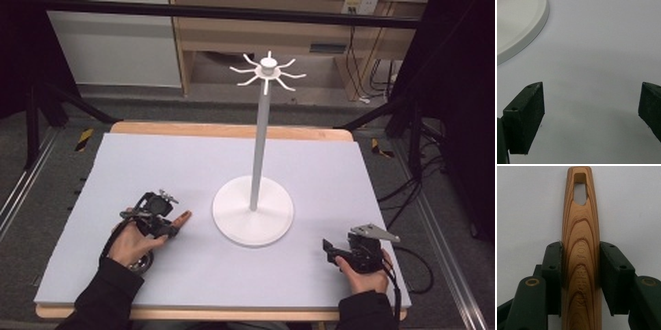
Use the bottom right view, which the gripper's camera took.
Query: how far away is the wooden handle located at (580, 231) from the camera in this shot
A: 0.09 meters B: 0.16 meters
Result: A: 0.09 meters
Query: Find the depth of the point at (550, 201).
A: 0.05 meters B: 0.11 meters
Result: B: 0.11 meters
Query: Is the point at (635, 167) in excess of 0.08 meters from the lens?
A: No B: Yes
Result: B: Yes
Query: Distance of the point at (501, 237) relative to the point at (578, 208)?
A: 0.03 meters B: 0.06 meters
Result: B: 0.06 meters
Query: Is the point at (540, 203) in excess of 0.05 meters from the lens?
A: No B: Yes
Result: B: Yes
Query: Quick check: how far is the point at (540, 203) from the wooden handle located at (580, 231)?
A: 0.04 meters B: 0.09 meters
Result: A: 0.04 meters
